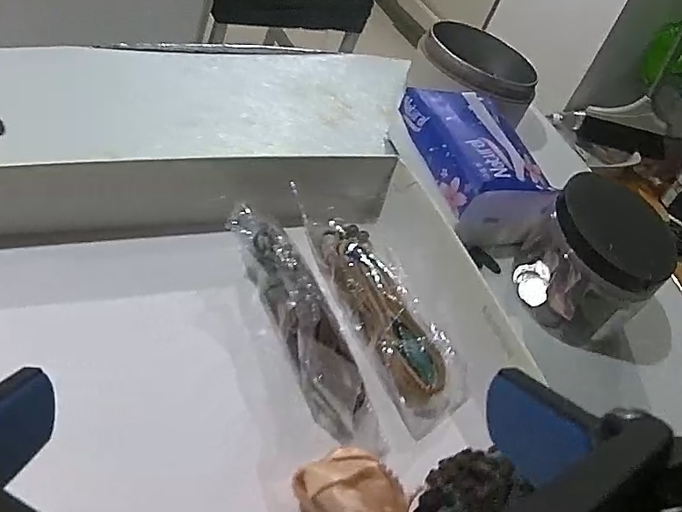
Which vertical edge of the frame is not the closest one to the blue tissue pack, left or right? Left
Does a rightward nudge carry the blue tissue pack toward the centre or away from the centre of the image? Away from the centre
